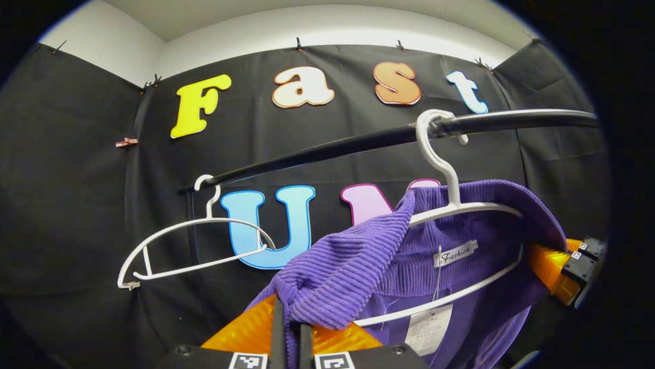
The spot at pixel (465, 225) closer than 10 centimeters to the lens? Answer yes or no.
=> no
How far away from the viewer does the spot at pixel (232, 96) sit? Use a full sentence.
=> The spot at pixel (232, 96) appears at a camera distance of 72.7 centimeters.
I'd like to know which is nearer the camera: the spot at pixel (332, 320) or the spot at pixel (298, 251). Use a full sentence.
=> From the camera's viewpoint, the closer of the spot at pixel (332, 320) and the spot at pixel (298, 251) is the spot at pixel (332, 320).
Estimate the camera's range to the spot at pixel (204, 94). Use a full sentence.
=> The camera depth at the spot at pixel (204, 94) is 73.0 centimeters.
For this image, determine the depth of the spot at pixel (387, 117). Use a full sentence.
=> The spot at pixel (387, 117) has a depth from the camera of 73.9 centimeters.
